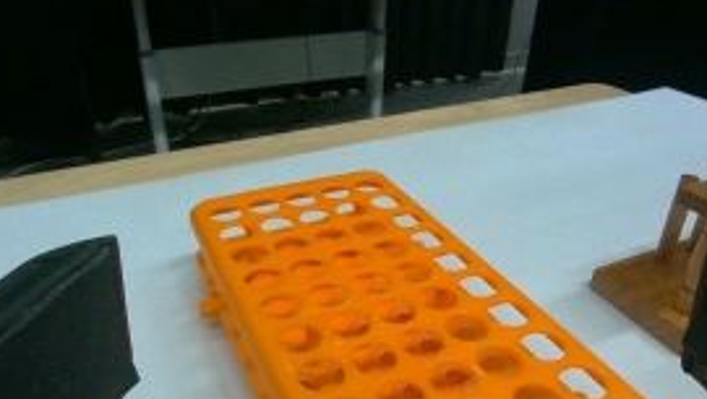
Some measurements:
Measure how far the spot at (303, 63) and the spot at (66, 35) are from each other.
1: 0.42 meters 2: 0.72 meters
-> 2: 0.72 meters
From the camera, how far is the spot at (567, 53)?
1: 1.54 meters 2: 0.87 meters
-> 1: 1.54 meters
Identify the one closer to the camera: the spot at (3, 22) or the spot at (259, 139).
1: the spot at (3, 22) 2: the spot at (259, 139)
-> 2: the spot at (259, 139)
